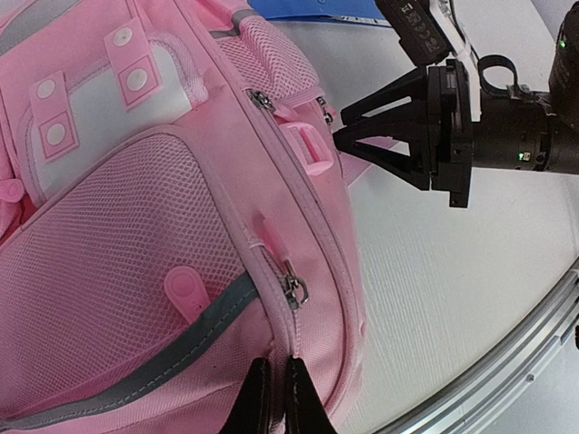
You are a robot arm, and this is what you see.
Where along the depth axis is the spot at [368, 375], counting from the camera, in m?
Roughly 0.256 metres
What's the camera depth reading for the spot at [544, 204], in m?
Roughly 0.330 metres
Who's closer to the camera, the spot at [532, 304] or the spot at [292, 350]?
The spot at [292, 350]
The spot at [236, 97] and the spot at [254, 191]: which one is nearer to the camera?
The spot at [254, 191]
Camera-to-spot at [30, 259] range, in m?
Roughly 0.119 metres
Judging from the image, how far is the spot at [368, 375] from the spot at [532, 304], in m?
Roughly 0.256 metres
